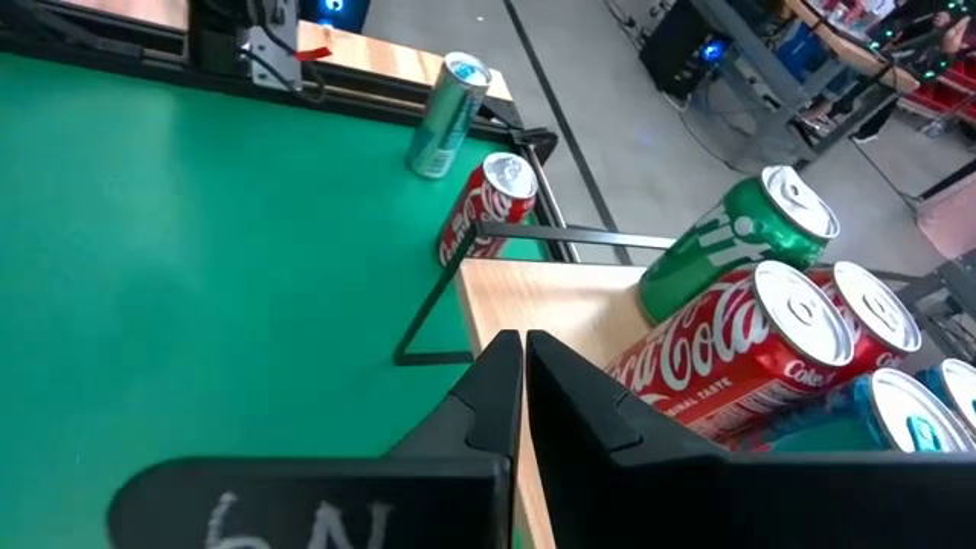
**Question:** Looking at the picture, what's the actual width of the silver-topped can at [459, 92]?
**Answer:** about 1.9 inches

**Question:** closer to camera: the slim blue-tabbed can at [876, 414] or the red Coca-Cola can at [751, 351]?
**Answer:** the slim blue-tabbed can

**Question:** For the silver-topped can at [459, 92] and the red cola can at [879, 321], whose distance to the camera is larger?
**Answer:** the silver-topped can

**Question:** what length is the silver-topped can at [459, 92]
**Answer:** about 5.4 inches

